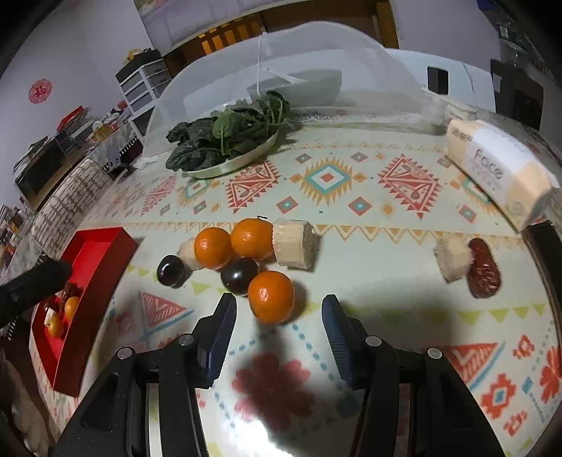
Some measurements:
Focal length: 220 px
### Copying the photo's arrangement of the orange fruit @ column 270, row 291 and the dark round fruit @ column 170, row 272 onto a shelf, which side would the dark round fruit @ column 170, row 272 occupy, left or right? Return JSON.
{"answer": "left"}

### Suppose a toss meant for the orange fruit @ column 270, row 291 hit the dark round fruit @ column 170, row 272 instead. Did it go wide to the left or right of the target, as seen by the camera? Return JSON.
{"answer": "left"}

